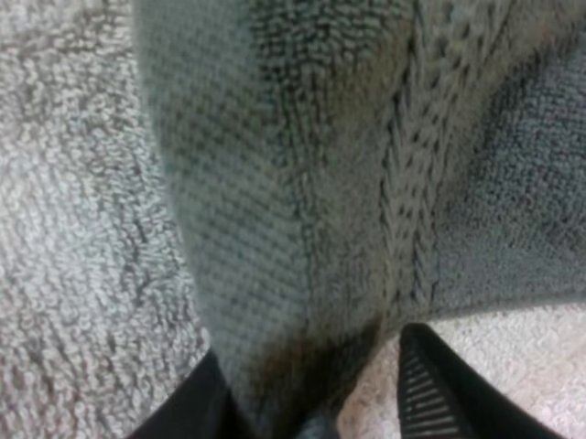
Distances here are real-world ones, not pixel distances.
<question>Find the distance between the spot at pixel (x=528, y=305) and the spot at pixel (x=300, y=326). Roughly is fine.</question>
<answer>Roughly 0.07 metres.</answer>
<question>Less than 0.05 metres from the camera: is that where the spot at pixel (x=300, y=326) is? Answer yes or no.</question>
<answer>No.</answer>
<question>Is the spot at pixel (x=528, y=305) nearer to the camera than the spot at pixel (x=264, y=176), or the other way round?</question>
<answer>The spot at pixel (x=264, y=176).</answer>
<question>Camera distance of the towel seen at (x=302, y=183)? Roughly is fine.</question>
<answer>Roughly 0.10 metres.</answer>
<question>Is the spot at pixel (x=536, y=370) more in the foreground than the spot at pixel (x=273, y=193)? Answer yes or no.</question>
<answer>No.</answer>
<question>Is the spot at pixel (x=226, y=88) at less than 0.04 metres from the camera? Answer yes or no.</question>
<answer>No.</answer>
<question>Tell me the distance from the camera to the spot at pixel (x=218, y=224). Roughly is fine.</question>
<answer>Roughly 0.10 metres.</answer>
